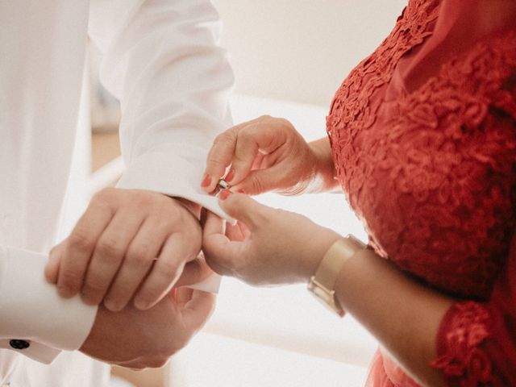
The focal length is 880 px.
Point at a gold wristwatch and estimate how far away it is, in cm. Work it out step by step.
Pixel: (332, 271)
Endpoints: (321, 301), (348, 235)
Apparent size = √((348 - 321)² + (301 - 235)²) = 71 px
Actual size ≈ 5.5 cm
Depth = focal length · actual size / apparent size = 880 · 5.5 / 71 = 68.2 cm
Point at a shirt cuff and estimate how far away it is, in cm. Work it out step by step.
Pixel: (172, 176)
Endpoints: (131, 162), (233, 219)
Apparent size = √((233 - 131)² + (219 - 162)²) = 117 px
Actual size ≈ 10.4 cm
Depth = focal length · actual size / apparent size = 880 · 10.4 / 117 = 78.2 cm
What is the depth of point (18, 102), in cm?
75.9
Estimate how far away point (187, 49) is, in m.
0.861
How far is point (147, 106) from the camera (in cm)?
85.4
